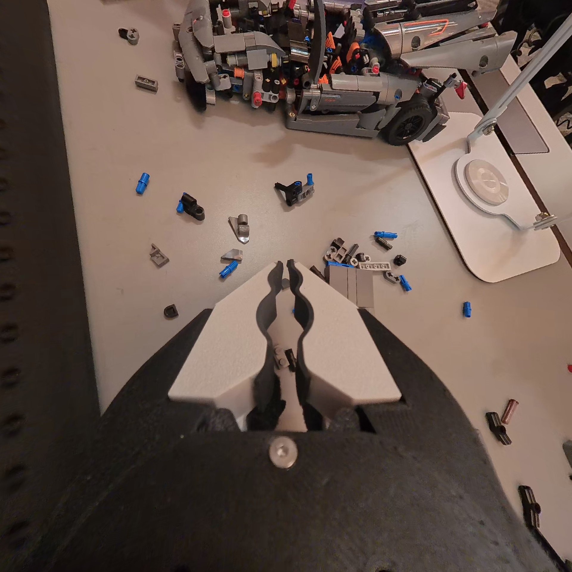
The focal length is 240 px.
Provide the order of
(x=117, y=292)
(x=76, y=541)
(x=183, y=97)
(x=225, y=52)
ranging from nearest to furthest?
(x=76, y=541)
(x=117, y=292)
(x=225, y=52)
(x=183, y=97)

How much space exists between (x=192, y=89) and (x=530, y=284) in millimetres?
398

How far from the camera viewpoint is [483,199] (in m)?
0.276

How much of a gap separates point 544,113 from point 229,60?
54.4 centimetres

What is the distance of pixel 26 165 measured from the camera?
0.144 meters

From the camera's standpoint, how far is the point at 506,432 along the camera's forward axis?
0.643 ft

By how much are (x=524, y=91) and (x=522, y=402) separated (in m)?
0.519

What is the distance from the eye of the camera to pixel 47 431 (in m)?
0.113

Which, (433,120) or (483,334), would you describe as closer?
(483,334)

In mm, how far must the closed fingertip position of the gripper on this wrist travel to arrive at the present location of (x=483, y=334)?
213

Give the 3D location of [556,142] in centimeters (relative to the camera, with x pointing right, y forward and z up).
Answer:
(43.7, 38.9, 23.2)

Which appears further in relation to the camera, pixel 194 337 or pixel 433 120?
pixel 433 120

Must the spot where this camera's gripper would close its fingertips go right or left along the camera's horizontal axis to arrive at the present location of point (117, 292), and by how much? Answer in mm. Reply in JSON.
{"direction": "left", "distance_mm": 110}

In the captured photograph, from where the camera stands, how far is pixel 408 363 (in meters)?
0.073

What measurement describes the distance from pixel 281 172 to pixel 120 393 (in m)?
0.209

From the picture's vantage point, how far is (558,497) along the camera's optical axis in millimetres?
200

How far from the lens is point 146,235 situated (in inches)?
6.74

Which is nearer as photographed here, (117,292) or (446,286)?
(117,292)

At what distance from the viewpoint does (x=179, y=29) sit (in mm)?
211

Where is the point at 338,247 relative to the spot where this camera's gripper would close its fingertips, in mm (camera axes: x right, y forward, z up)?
(45, 55, 18)

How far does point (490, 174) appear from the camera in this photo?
0.959ft

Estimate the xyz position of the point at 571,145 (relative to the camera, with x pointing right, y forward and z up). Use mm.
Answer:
(1578, 1326, 776)

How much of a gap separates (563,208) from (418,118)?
0.275 meters

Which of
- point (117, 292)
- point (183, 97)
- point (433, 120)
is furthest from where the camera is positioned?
point (433, 120)

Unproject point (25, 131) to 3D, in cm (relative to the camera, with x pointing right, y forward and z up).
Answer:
(-16.2, 14.9, 9.6)

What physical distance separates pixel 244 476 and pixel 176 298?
14.0cm

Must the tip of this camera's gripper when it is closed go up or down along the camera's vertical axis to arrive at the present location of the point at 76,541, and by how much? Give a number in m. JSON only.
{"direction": "down", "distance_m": 0.056}
